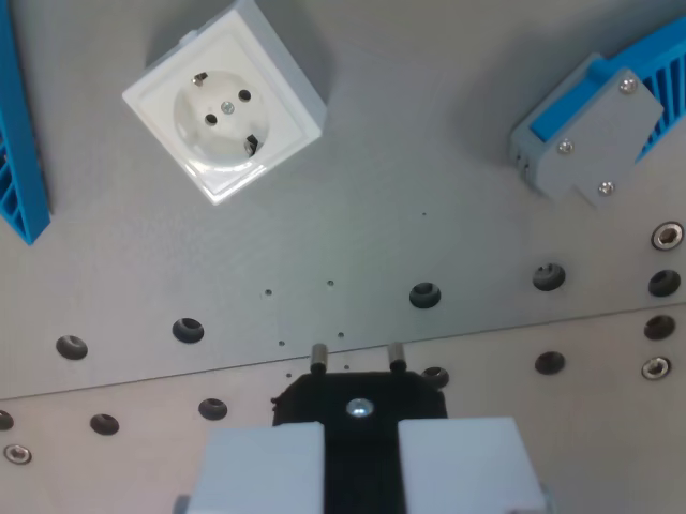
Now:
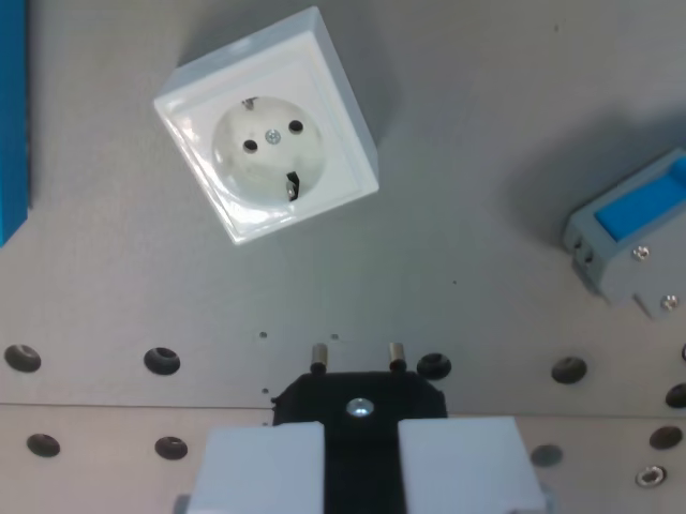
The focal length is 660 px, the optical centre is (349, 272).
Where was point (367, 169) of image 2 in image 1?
[307, 117]
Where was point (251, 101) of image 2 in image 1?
[199, 78]
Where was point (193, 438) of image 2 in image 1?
[230, 398]
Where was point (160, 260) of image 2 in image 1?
[166, 240]
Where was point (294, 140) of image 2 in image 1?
[245, 107]
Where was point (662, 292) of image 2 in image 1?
[598, 181]
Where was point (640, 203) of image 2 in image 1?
[563, 107]
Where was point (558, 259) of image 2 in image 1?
[512, 175]
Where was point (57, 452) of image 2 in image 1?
[117, 429]
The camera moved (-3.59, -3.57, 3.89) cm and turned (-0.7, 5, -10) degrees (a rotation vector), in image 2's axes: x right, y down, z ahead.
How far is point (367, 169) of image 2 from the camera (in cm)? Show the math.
Same point in image 1: (307, 117)
Lens distortion: small
Without the rotation = (307, 117) rotated by (0.7, -5, 10) degrees = (277, 97)
Disparity in x = 277 - 367 = -90 px
Pixels from centre = 277 - 349 = -72 px
Depth = (focal length × move right - pixels from centre × move ahead) / disparity = (660 × (-3.59) - (-72) × 3.89) / (-90) = (-2369.4 - (-280.08)) / (-90) = -2089.32 / (-90) = 23.2 cm
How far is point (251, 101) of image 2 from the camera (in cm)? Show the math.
Same point in image 1: (199, 78)
Lens distortion: small
Without the rotation = (199, 78) rotated by (0.7, -5, 10) degrees = (175, 36)
Disparity in x = 175 - 251 = -76 px
Pixels from centre = 175 - 349 = -174 px
Depth = (focal length × move right - pixels from centre × move ahead) / disparity = (660 × (-3.59) - (-174) × 3.89) / (-76) = (-2369.4 - (-676.86)) / (-76) = -1692.54 / (-76) = 22.3 cm
